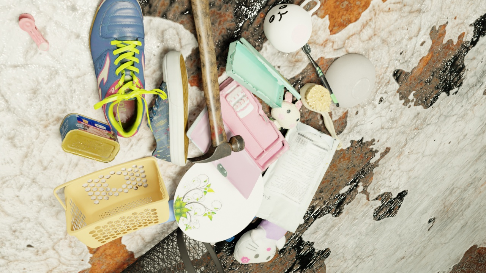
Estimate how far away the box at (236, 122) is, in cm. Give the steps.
Edge pixels: (221, 83), (286, 150)
Physical span: about 20.4 cm
Span in the image = sqrt((286 - 221)^2 + (150 - 83)^2) = 93 px
Focal length: about 350 px
Depth = focal length * physical span / span in the image = 350 * 20.4 / 93 = 76.8 cm
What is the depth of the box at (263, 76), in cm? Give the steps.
Edge pixels: (237, 40), (298, 99)
Physical span: about 16.7 cm
Span in the image = sqrt((298 - 237)^2 + (99 - 40)^2) = 85 px
Depth = focal length * physical span / span in the image = 350 * 16.7 / 85 = 68.8 cm
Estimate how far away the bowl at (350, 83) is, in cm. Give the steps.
Edge pixels: (342, 55), (364, 101)
Physical span: about 12.2 cm
Span in the image = sqrt((364 - 342)^2 + (101 - 55)^2) = 51 px
Depth = focal length * physical span / span in the image = 350 * 12.2 / 51 = 83.7 cm
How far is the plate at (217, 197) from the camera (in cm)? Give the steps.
Edge pixels: (173, 200), (262, 200)
Physical span: about 21.0 cm
Span in the image = 262 - 173 = 89 px
Depth = focal length * physical span / span in the image = 350 * 21.0 / 89 = 82.6 cm
